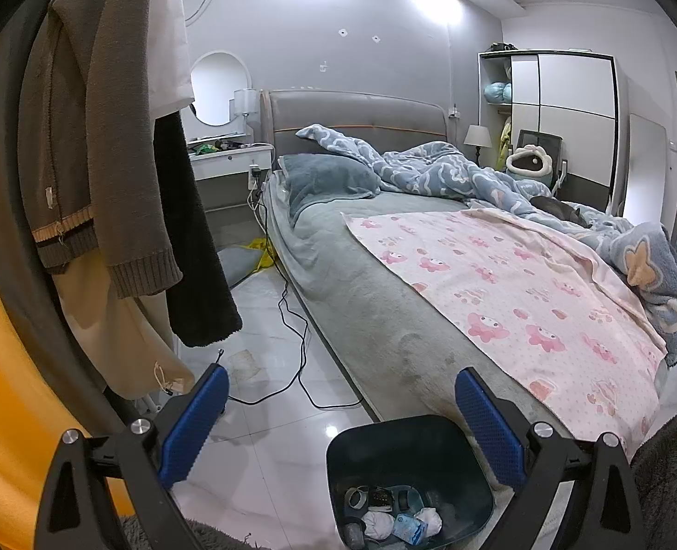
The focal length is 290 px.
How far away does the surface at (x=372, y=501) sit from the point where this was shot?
Approx. 18.1 in.

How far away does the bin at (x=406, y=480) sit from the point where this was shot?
Approx. 18.8 in.

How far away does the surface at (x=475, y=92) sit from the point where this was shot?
Approx. 86.9 in.

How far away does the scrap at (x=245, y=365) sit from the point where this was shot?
Approx. 35.3 in.

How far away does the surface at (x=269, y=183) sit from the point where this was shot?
Approx. 58.3 in.

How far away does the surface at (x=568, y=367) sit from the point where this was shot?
Approx. 10.4 in.

